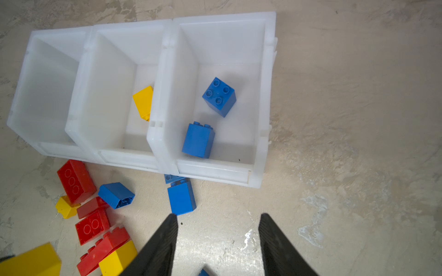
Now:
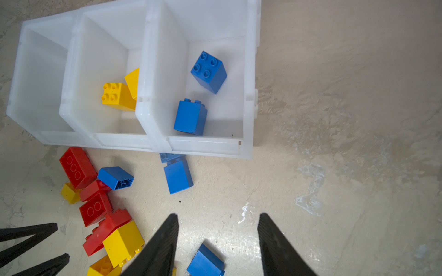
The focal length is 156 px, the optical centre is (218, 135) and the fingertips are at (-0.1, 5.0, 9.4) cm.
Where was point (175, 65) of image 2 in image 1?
[187, 88]
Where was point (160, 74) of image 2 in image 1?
[172, 99]
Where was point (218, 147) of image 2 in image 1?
[227, 174]
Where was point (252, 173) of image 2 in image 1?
[256, 199]
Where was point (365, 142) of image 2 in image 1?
[367, 177]
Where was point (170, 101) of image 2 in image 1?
[180, 123]
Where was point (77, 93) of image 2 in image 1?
[85, 110]
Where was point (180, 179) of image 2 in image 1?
[183, 201]
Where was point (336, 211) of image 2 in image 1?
[337, 244]
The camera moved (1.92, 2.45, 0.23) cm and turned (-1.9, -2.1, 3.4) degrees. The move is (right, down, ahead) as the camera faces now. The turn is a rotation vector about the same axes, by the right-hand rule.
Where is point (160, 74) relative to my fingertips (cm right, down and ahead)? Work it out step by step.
Match in image 1: (172, 99)
Lens distortion: small, but non-square pixels can throw off triangulation
Estimated depth ≈ 18.7 cm
Right of the camera ≈ -7.1 cm
Down from the camera ≈ -6.9 cm
From the fingertips = (right, down, depth) - fingertips = (-7.1, -6.9, 18.7) - (-0.1, 5.0, 9.4) = (-7.0, -11.9, 9.3) cm
Between the fingers? no
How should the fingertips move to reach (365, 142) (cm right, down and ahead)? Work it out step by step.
Match in image 1: (367, 177)
Lens distortion: small, but non-square pixels can throw off triangulation
Estimated depth ≈ 18.7 cm
Right of the camera ≈ 17.7 cm
Down from the camera ≈ 0.7 cm
From the fingertips = (right, down, depth) - fingertips = (17.7, 0.7, 18.7) - (-0.1, 5.0, 9.4) = (17.8, -4.3, 9.3) cm
Between the fingers? no
